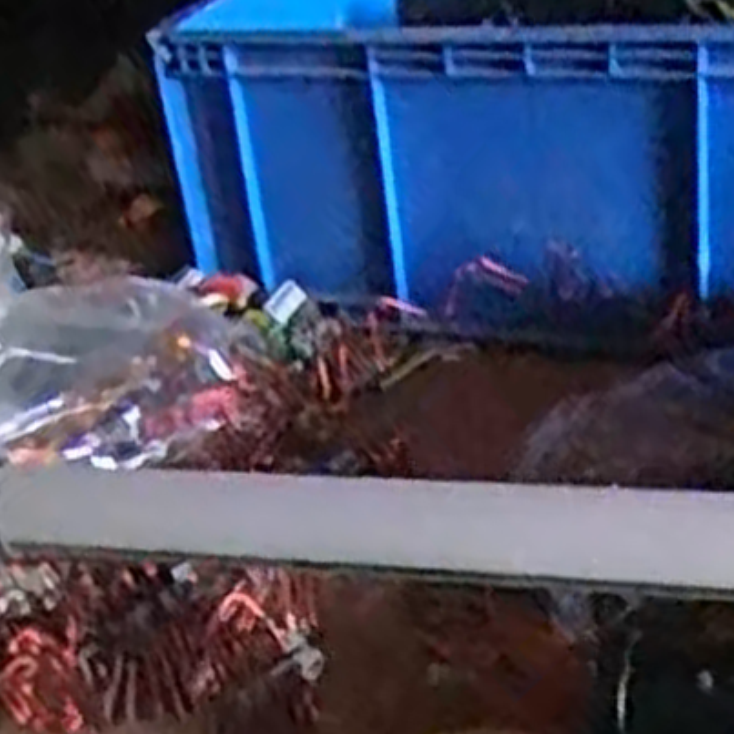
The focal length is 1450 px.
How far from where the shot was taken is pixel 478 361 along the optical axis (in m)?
0.857

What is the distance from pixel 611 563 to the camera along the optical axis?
0.531 m

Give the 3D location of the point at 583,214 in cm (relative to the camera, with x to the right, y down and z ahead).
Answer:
(12.1, -8.5, 81.5)

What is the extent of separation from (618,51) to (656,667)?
0.359 m

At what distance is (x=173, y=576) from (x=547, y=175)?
310 mm

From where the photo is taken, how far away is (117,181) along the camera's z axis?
0.976 metres

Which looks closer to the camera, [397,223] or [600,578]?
[600,578]

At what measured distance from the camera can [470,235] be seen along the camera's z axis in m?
0.844

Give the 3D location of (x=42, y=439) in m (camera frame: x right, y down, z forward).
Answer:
(-0.161, 0.036, 0.718)

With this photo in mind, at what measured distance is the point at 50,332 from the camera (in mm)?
752

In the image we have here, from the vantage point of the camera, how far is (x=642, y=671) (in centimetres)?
53.7

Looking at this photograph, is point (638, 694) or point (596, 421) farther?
point (596, 421)

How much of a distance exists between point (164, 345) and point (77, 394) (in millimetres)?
57

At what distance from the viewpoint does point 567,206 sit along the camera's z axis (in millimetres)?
817

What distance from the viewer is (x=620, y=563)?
1.738 ft

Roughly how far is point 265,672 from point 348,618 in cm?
5.4

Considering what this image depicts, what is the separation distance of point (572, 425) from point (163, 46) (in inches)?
13.86

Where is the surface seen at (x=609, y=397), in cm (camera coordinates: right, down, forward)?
(11.4, 1.5, 68.2)

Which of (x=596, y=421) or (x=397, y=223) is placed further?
(x=397, y=223)

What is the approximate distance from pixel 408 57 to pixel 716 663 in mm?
409

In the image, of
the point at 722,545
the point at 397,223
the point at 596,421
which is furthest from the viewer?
the point at 397,223

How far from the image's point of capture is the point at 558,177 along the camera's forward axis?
0.810m

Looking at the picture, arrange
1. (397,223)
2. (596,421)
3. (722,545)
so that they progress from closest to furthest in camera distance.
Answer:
(722,545)
(596,421)
(397,223)
